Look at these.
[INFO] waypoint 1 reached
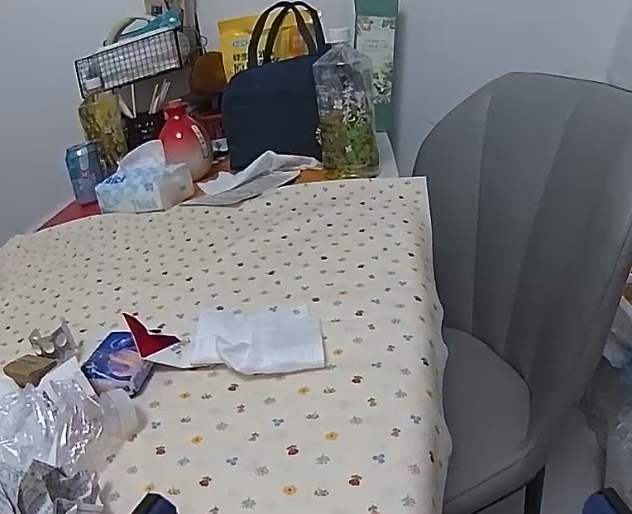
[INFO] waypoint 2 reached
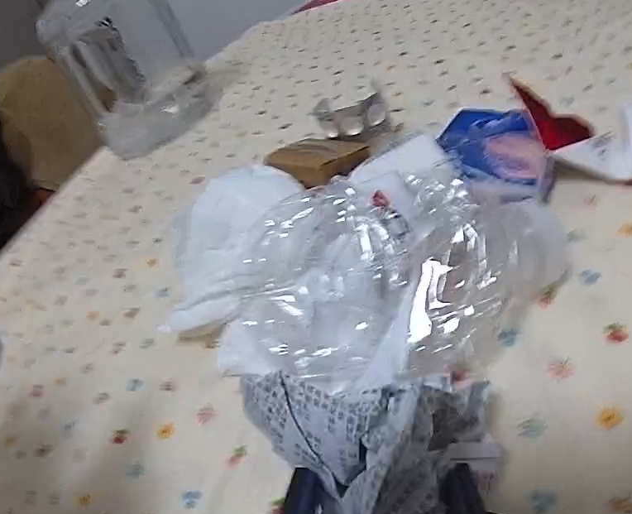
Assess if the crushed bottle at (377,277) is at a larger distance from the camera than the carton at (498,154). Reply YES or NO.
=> NO.
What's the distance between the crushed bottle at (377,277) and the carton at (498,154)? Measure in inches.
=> 3.3
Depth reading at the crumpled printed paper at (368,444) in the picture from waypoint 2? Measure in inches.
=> 4.1
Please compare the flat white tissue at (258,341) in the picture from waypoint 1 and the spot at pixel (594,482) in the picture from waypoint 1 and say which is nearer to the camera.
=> flat white tissue at (258,341) in the picture from waypoint 1
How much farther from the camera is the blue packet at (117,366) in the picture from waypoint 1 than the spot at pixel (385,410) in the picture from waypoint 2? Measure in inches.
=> 10.1
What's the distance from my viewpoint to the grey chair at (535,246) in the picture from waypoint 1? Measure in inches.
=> 28.1
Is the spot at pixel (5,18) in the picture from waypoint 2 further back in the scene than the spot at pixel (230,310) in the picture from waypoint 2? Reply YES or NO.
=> YES.
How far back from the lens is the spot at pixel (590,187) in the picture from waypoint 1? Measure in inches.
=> 23.3
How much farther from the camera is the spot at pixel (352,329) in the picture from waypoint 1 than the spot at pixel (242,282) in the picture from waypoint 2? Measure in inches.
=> 7.9
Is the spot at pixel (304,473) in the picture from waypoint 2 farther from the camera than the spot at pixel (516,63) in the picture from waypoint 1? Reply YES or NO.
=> NO.
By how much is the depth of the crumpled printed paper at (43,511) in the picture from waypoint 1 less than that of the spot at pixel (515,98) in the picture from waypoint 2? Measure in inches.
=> 2.4
